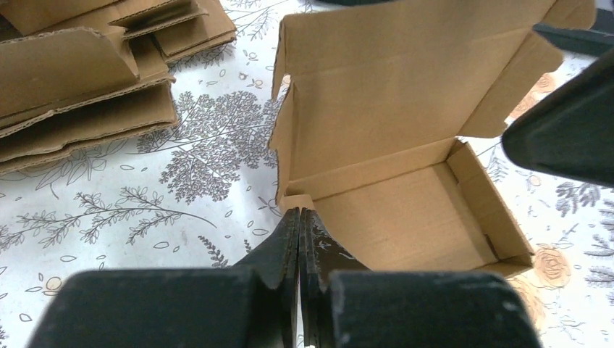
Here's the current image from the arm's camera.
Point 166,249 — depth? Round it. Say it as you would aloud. seven inches
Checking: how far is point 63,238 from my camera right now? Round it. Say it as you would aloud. seven inches
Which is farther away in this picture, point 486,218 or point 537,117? point 486,218
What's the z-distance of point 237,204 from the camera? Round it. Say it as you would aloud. eight inches
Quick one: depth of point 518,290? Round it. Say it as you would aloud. eight inches
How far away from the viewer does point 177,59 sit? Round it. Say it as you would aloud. nine inches
